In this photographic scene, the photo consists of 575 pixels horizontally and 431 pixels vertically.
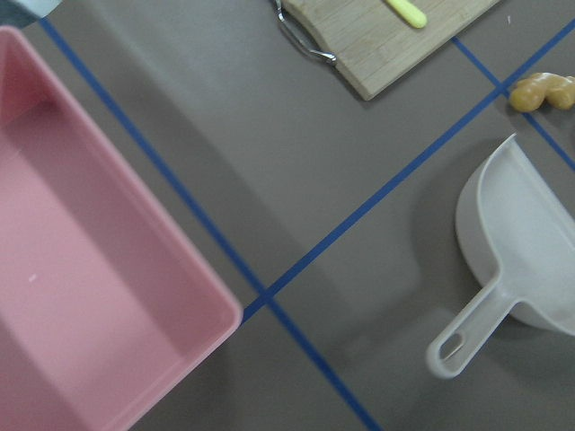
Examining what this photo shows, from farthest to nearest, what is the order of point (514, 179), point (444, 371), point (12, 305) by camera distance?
point (514, 179) > point (12, 305) > point (444, 371)

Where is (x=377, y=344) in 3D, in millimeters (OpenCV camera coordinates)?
(94, 132, 437)

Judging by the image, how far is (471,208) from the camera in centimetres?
44.4

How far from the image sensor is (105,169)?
1.404ft

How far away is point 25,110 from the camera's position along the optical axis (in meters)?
0.429

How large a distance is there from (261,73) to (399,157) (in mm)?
189

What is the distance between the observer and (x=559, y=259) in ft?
1.624

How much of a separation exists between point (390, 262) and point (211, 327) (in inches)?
7.99

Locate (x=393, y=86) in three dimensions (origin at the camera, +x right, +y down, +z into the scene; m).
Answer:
(0.129, -0.162, 0.514)

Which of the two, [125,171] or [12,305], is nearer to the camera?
[125,171]

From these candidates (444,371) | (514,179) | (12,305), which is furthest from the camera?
(514,179)

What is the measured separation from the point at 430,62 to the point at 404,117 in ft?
0.294

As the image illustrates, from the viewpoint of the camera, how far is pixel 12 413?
0.366 metres

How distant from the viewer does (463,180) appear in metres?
0.499

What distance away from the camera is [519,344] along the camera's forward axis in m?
0.463

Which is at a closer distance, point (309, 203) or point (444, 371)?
point (444, 371)

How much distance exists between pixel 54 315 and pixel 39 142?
17.6 cm

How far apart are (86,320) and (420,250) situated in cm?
35.1

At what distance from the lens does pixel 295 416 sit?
40.8 cm

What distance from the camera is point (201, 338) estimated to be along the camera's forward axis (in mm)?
407

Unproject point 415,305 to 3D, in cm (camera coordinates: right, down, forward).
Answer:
(13.8, 9.5, 45.4)

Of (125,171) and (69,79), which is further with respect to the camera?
(69,79)

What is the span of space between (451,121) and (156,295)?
39.8 cm
